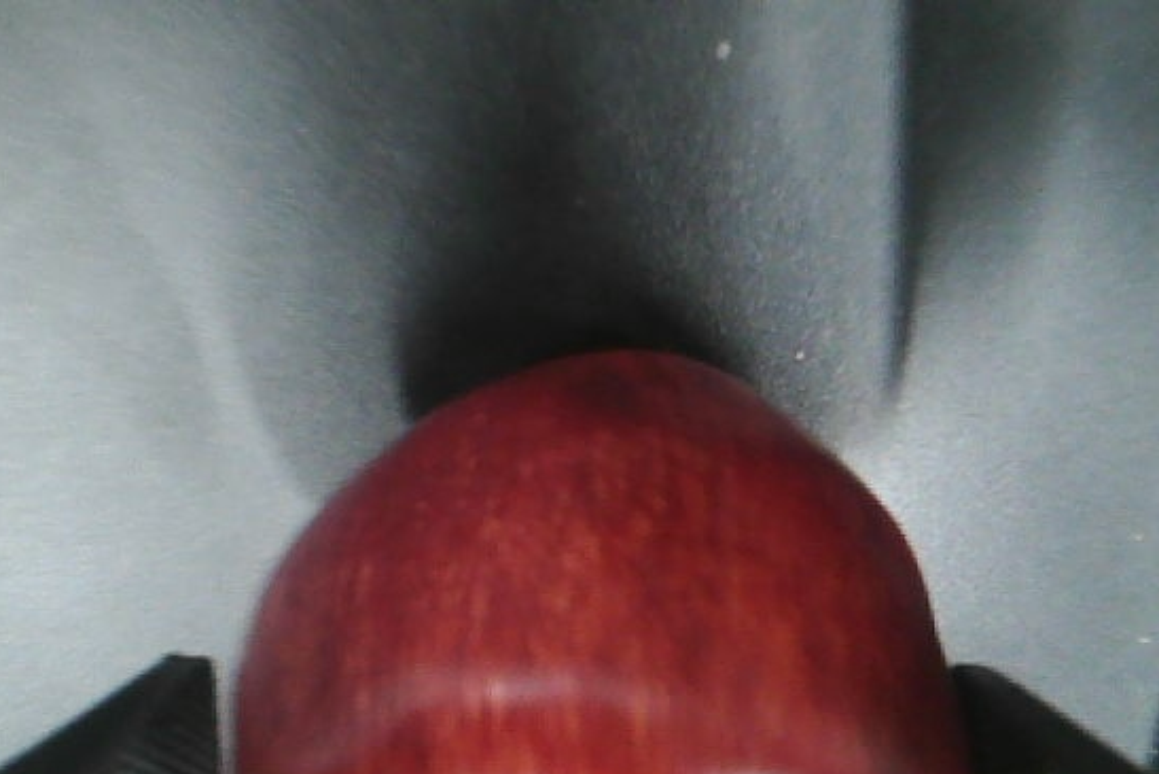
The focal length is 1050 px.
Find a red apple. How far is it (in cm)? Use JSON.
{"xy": [600, 730], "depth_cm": 8.2}
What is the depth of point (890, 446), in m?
0.152
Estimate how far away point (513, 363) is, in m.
0.145
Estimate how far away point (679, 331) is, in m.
0.142
